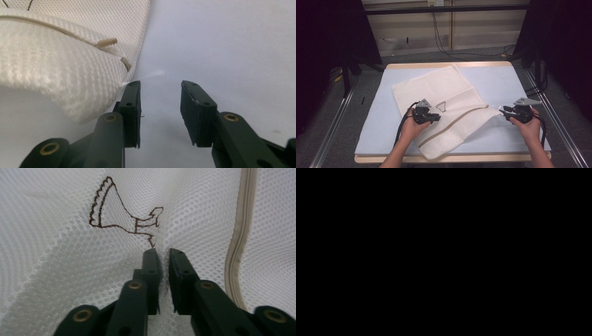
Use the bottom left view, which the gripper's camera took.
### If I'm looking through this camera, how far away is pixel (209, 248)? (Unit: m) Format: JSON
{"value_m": 0.106}

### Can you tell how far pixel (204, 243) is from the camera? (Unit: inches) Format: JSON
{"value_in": 4.1}

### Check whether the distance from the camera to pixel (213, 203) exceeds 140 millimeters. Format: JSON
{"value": false}

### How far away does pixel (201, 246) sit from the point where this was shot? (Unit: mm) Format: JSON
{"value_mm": 104}

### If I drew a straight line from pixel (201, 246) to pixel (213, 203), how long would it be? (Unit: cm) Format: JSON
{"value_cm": 3.0}

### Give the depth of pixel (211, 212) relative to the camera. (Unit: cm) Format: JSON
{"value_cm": 10.2}

